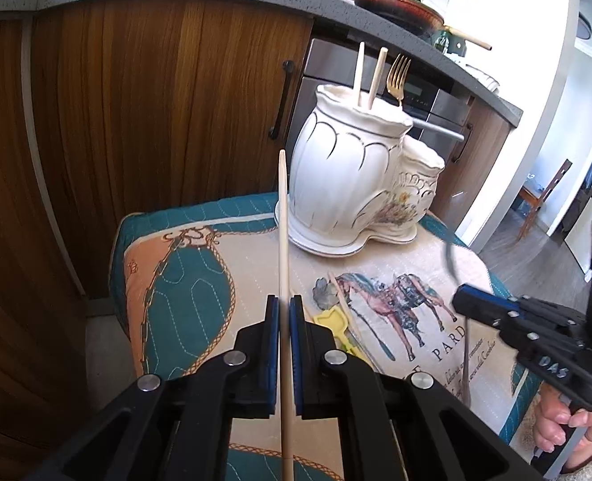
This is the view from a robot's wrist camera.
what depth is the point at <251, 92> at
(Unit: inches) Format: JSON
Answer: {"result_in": 16.3}
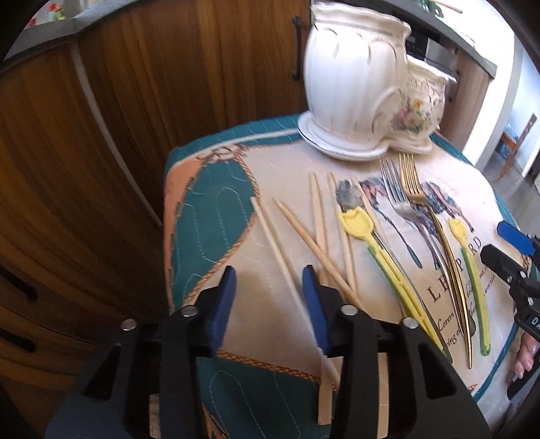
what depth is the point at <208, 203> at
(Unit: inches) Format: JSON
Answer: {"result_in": 6.5}
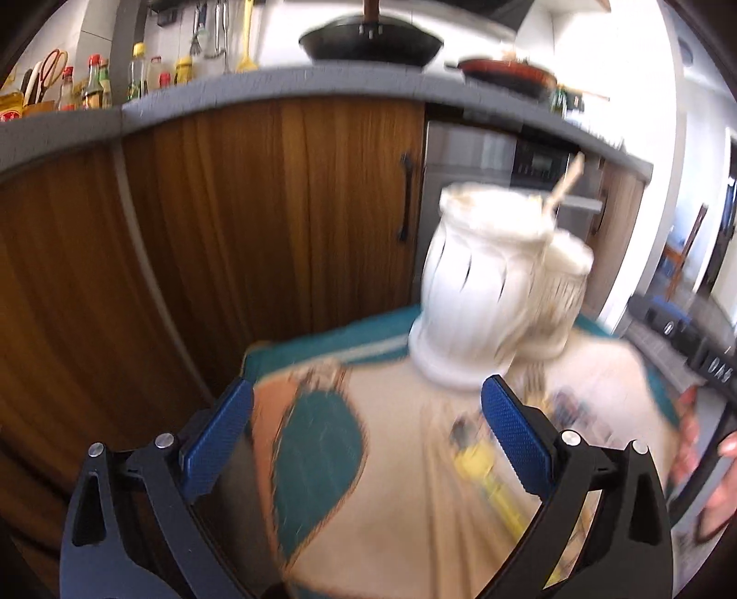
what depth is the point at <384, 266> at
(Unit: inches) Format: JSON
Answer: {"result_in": 20.0}
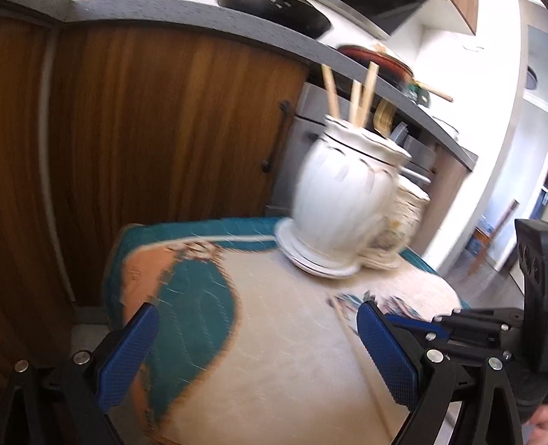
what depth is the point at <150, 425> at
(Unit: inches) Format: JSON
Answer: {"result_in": 3.6}
